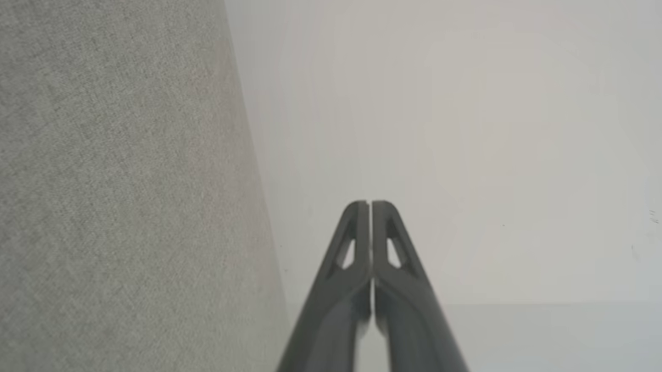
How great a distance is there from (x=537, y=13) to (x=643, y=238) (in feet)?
1.158

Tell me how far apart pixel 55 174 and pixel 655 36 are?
20.28 inches

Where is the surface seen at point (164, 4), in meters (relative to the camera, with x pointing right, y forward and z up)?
(-0.101, 0.262, 0.112)

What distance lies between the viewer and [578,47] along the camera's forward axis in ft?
1.361

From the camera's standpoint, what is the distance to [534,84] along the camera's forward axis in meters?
0.453

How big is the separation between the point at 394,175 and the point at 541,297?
309mm

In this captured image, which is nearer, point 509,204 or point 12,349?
point 12,349

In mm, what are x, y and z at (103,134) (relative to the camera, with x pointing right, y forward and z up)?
(-107, 208, 25)

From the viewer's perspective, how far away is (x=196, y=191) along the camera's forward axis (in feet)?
0.982

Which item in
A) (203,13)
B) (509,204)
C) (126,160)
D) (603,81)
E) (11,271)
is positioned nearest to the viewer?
(11,271)

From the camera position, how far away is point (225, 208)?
355mm

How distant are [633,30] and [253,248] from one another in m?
0.452

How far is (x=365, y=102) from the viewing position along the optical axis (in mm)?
527

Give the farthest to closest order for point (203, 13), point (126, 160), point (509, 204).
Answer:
point (509, 204), point (203, 13), point (126, 160)

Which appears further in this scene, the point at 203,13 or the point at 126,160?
the point at 203,13

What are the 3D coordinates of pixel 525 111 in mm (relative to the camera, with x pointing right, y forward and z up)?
(233, 471, 90)

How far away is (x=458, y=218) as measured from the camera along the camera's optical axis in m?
0.581

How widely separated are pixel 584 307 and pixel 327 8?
588 mm

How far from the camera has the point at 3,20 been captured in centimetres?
15.6

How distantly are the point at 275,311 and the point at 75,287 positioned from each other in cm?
33.7

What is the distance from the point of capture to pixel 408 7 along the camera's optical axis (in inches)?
17.97

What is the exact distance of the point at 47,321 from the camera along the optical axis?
0.589 feet
